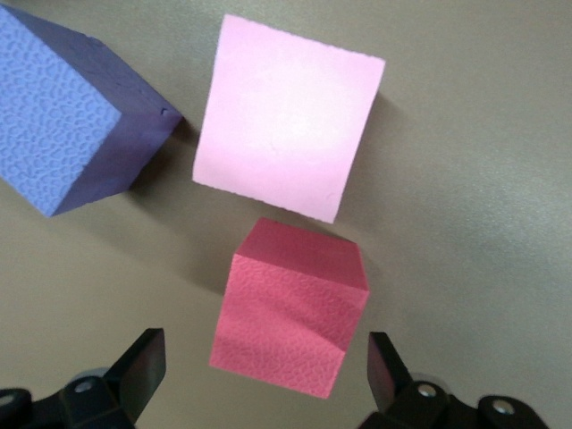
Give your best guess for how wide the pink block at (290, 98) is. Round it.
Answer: approx. 2 in
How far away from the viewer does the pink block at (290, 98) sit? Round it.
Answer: approx. 5 in
